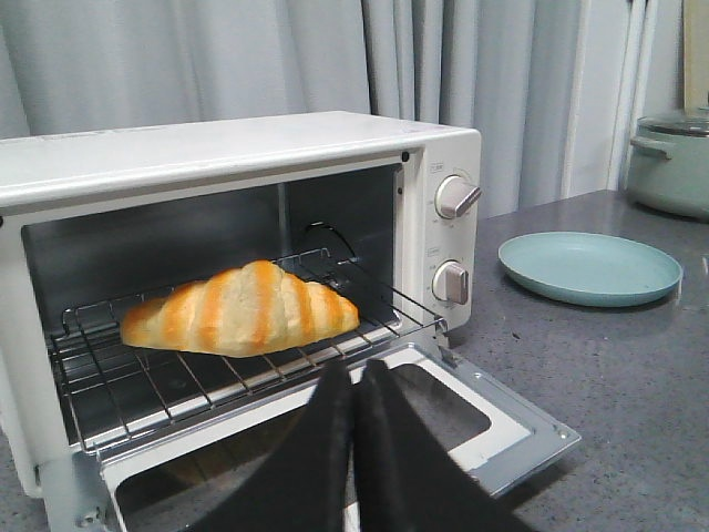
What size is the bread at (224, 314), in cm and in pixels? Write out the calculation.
Physical size ≈ 14.6 cm
Opposite edges: (122, 337), (333, 291)
Size in the image = √((333 − 122)² + (337 − 291)²) = 216 px
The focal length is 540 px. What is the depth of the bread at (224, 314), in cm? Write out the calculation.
Depth = focal length × physical size ÷ size in the image = 540 × 14.6 ÷ 216 = 36.5 cm
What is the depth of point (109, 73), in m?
0.564
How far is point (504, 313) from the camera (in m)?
0.560
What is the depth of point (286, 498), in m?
0.066
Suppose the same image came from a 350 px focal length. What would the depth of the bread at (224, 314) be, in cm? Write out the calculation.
Depth = focal length × physical size ÷ size in the image = 350 × 14.6 ÷ 216 = 23.7 cm
